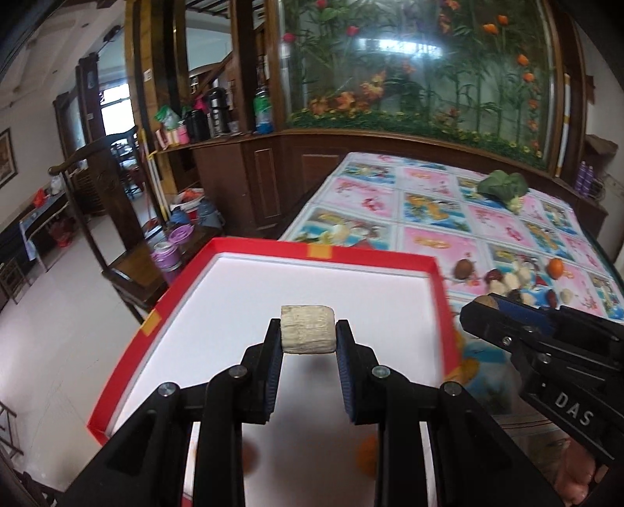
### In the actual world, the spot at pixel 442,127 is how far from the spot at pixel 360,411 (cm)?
148.1 centimetres

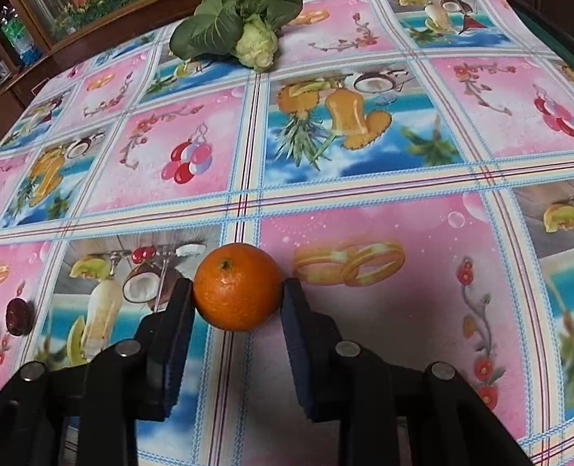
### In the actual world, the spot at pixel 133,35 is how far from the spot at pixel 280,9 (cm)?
102.0 centimetres

